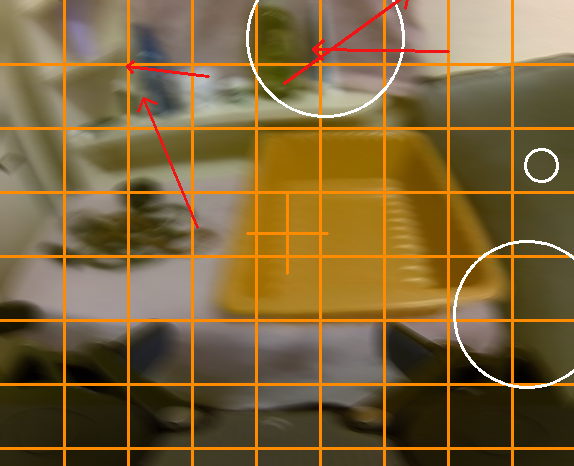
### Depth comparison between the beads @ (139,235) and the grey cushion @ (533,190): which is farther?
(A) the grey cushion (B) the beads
B

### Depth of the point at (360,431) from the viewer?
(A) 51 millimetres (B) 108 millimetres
A

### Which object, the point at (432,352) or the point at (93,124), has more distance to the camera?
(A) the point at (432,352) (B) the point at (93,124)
B

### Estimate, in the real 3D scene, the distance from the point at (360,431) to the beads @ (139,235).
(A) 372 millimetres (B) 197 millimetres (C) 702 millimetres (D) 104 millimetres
A

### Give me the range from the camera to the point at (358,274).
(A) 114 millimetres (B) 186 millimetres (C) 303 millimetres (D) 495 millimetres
C

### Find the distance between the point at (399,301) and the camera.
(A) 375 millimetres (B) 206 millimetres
B

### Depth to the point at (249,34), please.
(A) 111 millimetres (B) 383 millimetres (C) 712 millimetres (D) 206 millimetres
B

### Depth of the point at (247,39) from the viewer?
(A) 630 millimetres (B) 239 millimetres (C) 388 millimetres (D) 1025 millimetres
C

